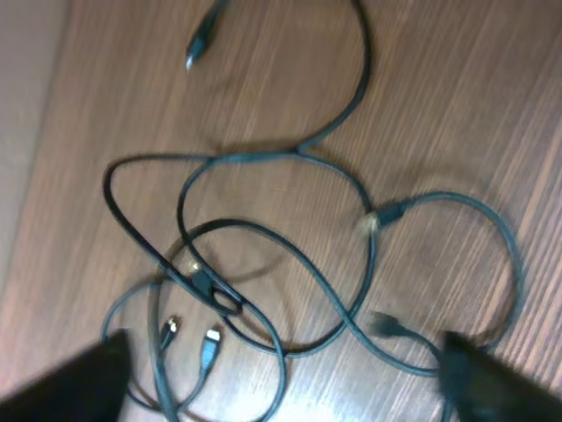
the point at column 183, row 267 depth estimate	14.7 inches
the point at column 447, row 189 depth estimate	10.7 inches
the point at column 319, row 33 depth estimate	12.4 inches
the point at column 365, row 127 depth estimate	11.7 inches
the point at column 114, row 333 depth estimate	16.2 inches
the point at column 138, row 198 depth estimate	15.7 inches
